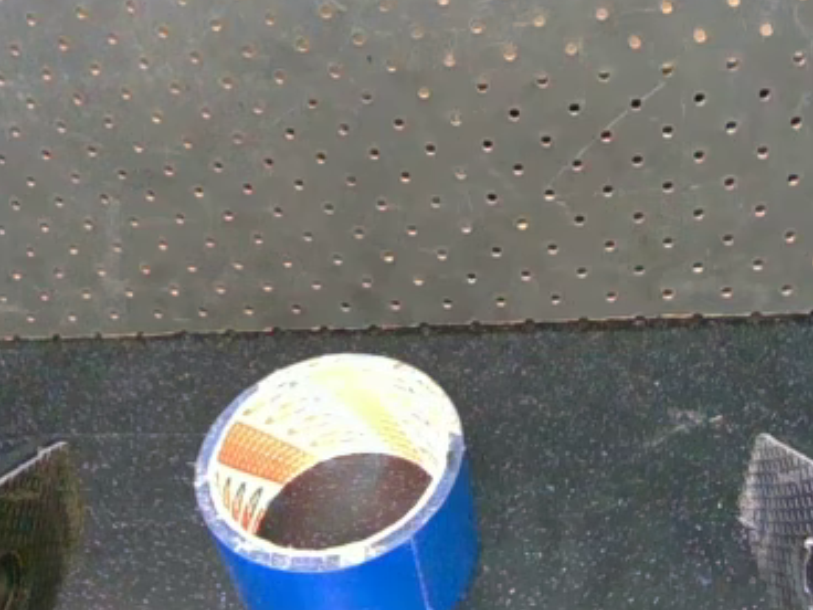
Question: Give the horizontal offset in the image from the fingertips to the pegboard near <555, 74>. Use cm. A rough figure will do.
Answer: 6 to the right

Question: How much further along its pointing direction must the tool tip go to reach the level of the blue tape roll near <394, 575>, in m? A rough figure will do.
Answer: 0.06

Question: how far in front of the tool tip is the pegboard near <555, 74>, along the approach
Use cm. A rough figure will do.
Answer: 22

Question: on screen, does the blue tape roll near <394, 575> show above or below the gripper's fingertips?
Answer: below

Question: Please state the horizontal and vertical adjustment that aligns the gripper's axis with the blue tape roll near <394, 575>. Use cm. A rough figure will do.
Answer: 1 to the left and 11 down

